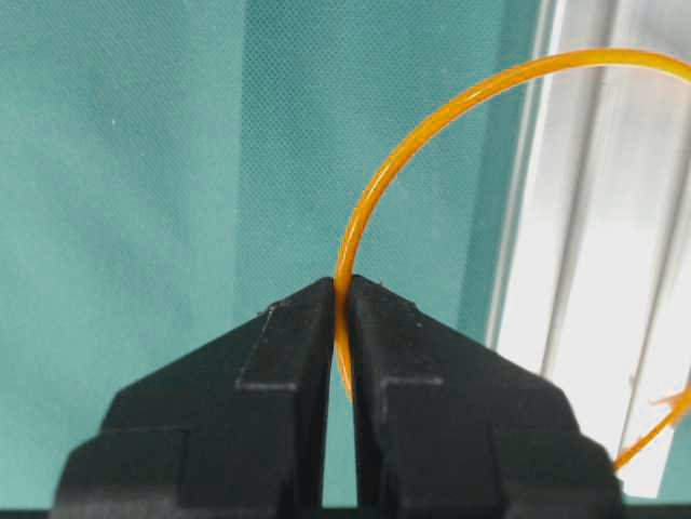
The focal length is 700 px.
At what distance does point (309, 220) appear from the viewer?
0.801 ft

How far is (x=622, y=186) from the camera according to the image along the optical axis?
20.6 cm

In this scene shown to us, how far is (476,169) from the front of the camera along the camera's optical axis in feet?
0.765

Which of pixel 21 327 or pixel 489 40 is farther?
pixel 21 327

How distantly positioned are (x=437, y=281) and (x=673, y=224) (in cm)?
7.7

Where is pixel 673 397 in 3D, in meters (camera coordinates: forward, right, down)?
(0.227, 0.108, 0.041)

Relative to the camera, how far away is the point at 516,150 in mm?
227

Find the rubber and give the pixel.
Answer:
[403, 145]

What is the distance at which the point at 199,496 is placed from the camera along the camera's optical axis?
6.5 centimetres

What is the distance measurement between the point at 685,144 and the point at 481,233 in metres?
0.068

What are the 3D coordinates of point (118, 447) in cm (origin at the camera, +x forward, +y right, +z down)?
(7.1, -2.3, 1.8)

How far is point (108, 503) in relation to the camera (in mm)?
65

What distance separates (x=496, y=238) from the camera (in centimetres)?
24.0

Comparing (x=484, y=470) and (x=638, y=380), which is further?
(x=638, y=380)

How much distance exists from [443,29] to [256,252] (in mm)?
98

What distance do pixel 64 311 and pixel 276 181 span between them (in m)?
0.097

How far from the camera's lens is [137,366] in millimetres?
269
